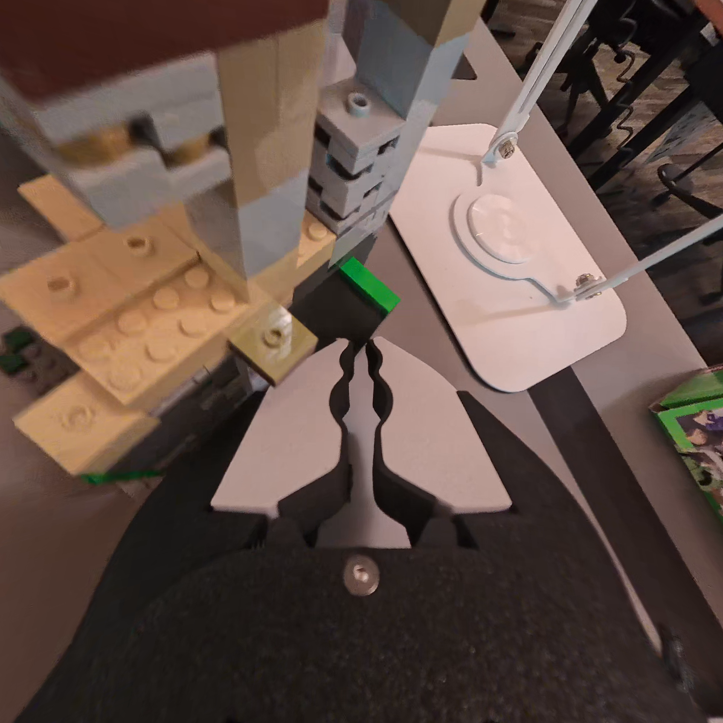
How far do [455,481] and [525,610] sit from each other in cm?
2.6

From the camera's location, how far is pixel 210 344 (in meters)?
0.068

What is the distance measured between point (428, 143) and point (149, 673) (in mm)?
319

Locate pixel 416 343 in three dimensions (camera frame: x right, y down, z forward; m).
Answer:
(0.035, -0.011, 0.194)

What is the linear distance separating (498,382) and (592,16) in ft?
7.369

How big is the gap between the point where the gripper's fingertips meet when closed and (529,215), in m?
0.215

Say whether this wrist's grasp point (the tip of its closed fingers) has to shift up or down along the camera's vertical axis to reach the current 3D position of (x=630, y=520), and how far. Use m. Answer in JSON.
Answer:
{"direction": "down", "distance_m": 0.111}

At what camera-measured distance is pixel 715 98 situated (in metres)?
0.929

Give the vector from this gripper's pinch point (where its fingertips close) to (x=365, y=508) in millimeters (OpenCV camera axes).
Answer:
(2, 84, 11)

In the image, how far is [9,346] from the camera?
13.7 cm

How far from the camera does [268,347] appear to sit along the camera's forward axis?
78mm

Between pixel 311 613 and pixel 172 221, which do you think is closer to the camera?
pixel 311 613

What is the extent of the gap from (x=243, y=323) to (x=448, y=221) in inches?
8.16

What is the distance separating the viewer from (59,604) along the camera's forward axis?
0.116 metres

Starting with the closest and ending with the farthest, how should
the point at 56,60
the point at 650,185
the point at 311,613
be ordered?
1. the point at 56,60
2. the point at 311,613
3. the point at 650,185

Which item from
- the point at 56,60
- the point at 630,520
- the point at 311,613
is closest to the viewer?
the point at 56,60

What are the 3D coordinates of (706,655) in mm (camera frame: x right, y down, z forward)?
(204, 174, 179)

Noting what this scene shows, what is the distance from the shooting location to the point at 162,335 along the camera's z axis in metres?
0.064

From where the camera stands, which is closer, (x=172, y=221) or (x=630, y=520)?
(x=172, y=221)

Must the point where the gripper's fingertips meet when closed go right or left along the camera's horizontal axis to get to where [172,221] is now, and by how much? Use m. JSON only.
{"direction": "left", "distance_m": 0.045}

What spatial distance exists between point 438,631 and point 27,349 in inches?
7.55

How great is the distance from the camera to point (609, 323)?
0.243 metres

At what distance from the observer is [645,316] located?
26.4 centimetres

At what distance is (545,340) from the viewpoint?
21.9 cm

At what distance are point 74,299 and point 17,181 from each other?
0.587 ft

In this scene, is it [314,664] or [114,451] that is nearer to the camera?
[314,664]

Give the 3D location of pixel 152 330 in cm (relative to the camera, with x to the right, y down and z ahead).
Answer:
(-4.4, -0.7, 6.4)
